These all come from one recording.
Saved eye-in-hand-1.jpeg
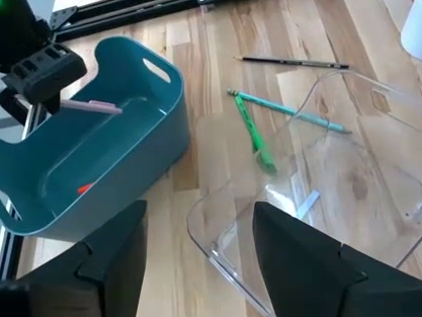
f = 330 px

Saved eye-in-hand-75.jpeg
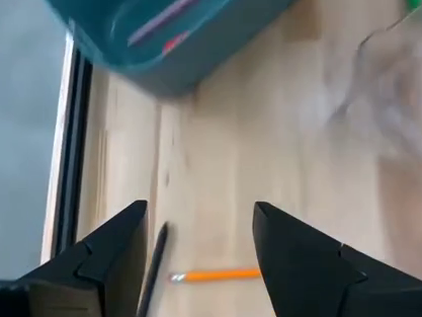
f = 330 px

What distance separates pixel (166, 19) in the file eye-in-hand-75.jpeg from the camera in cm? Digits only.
40.4

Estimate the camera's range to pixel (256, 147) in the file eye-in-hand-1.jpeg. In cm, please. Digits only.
46.8

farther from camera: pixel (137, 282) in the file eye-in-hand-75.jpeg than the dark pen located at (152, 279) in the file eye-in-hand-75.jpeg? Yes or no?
No

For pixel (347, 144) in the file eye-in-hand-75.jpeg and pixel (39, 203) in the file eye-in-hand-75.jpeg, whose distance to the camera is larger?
pixel (39, 203) in the file eye-in-hand-75.jpeg

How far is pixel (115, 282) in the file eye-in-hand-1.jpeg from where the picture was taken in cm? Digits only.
6.4

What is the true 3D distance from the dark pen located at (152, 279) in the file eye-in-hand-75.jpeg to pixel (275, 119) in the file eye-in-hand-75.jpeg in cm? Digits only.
21.5

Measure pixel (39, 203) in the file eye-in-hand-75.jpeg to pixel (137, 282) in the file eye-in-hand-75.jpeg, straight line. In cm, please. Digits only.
151.8

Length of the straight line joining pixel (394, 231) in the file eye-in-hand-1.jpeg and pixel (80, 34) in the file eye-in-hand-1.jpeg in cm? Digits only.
64.9

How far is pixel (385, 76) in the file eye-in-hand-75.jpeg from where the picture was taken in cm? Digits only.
35.1

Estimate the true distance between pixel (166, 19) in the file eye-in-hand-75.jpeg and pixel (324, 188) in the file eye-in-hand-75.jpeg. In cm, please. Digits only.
27.0

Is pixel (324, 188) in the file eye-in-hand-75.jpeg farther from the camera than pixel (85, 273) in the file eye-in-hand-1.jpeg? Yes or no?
Yes

